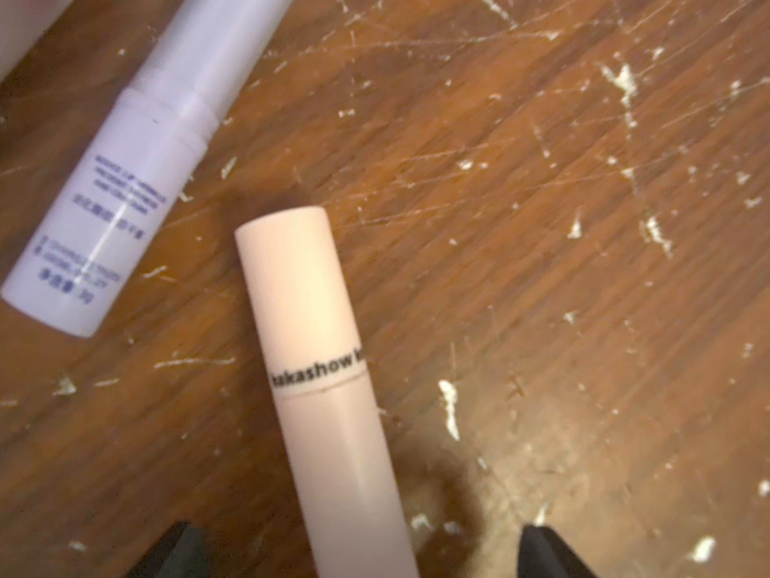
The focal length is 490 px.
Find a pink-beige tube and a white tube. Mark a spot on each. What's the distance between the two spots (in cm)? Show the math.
Pink-beige tube: at (309, 337), depth ≈ 9.0 cm
White tube: at (102, 222), depth ≈ 8.7 cm
Offset in the image plane ≈ 4.1 cm
Depth offset = 9.0 − 8.7 = 0.3 cm
Distance = √(offset in the image plane² + depth offset²) = √(4.1² + 0.3²) = 4.1 cm
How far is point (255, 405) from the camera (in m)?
0.104
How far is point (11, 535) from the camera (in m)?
0.094
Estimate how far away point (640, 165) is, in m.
0.127
